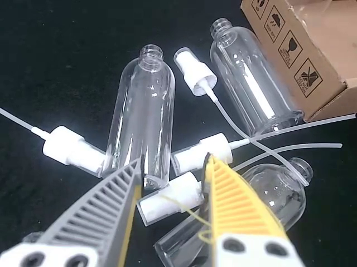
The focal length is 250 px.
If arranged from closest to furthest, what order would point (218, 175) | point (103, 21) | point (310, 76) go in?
point (218, 175)
point (310, 76)
point (103, 21)

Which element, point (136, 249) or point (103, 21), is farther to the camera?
point (103, 21)

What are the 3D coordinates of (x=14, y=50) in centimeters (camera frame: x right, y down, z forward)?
(-14.7, -7.4, 23.7)

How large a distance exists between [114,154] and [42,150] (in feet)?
0.20

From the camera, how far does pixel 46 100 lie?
8.40 inches

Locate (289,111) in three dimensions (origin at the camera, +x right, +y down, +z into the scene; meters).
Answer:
(0.087, -0.013, 0.189)

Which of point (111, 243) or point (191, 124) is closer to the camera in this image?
point (111, 243)

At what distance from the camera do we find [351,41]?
287 mm

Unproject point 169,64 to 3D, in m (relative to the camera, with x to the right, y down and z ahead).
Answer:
(-0.002, -0.063, 0.246)

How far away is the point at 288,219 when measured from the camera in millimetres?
153

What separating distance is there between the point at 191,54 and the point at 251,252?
0.624ft

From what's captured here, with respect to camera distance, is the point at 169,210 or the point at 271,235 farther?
the point at 169,210

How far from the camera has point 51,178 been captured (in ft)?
0.60

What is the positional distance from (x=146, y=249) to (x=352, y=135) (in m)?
0.20

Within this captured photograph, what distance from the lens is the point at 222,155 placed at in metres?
0.18

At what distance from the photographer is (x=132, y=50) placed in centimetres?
24.9

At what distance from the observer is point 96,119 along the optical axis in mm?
208

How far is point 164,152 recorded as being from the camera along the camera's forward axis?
0.18 m

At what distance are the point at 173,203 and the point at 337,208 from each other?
0.405ft

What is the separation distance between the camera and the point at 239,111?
212 mm

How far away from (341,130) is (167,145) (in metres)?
0.16

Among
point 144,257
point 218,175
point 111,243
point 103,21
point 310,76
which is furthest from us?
point 103,21

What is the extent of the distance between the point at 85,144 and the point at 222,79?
13.1 centimetres
